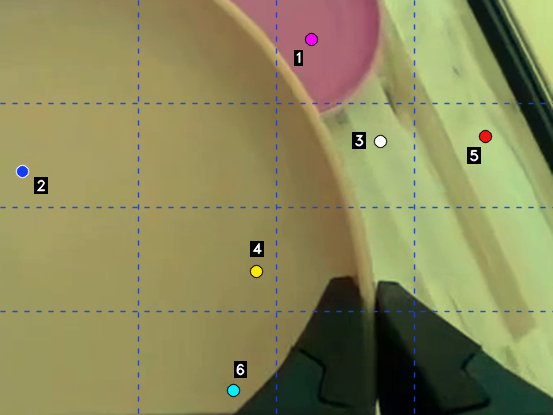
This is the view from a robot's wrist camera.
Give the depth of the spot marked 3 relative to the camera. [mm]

472 mm

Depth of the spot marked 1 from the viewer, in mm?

442 mm

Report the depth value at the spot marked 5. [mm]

502 mm

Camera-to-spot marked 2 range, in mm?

147 mm

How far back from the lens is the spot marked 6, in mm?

133 mm

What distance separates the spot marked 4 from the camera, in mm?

131 mm

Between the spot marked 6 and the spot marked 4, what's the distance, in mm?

30 mm

